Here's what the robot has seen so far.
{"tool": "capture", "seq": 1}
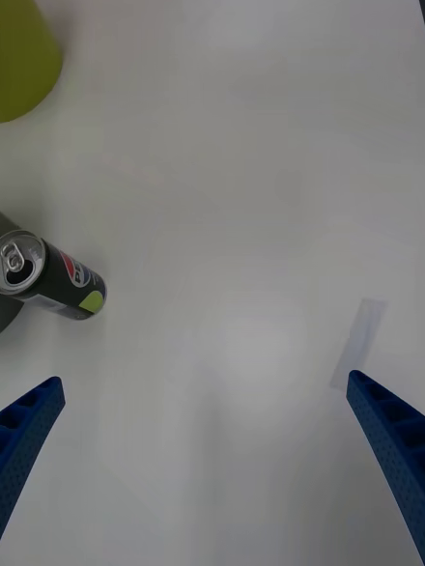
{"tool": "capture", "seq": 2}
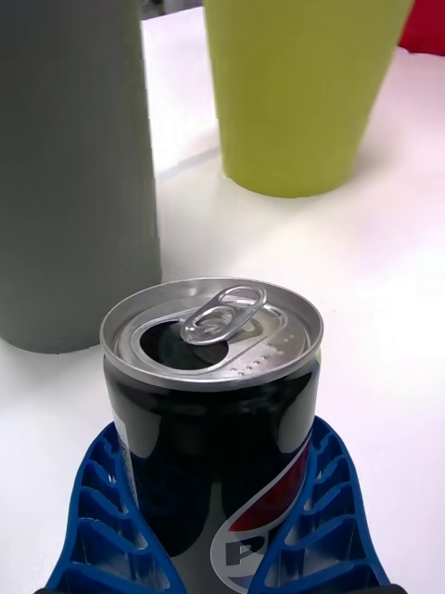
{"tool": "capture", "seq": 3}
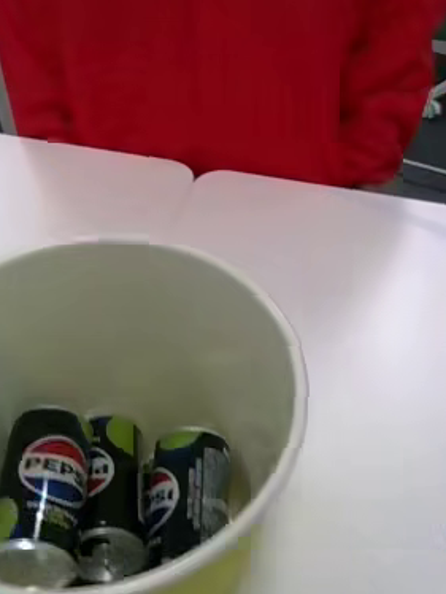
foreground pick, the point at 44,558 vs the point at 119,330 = The point at 44,558.
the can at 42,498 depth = 33.6 cm.
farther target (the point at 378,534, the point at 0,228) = The point at 0,228.
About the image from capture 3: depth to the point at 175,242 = 70.1 cm.
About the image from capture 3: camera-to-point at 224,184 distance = 77.1 cm.
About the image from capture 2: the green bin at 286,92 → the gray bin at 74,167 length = 21.7 cm.
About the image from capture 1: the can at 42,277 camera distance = 28.6 cm.
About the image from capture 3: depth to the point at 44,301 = 37.6 cm.
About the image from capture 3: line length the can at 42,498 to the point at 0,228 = 45.1 cm.
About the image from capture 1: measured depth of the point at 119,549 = 31.7 cm.
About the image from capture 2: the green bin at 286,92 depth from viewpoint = 31.5 cm.
